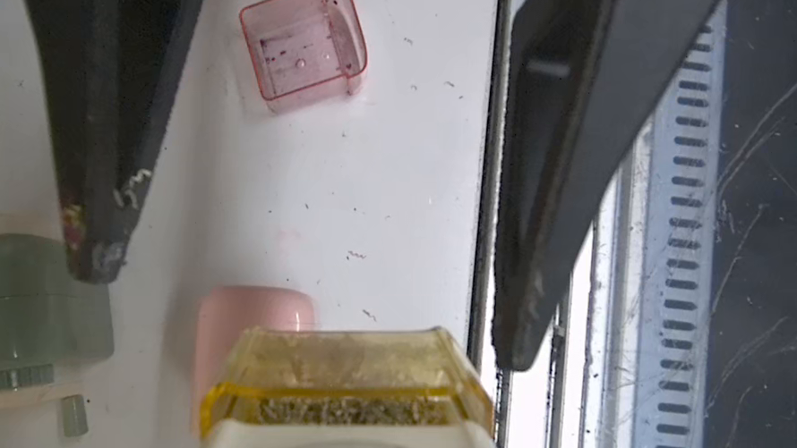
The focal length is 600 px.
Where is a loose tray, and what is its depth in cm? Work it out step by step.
Location: (301, 40)
Endpoints: (251, 61), (361, 27)
Apparent span = sqrt((361 - 251)^2 + (61 - 27)^2) = 115 px
Real span: about 6.7 cm
Depth = focal length * real span / apparent span = 600 * 6.7 / 115 = 35.0 cm
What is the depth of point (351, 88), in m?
0.34
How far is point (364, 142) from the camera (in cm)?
34.6
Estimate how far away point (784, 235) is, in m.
0.34
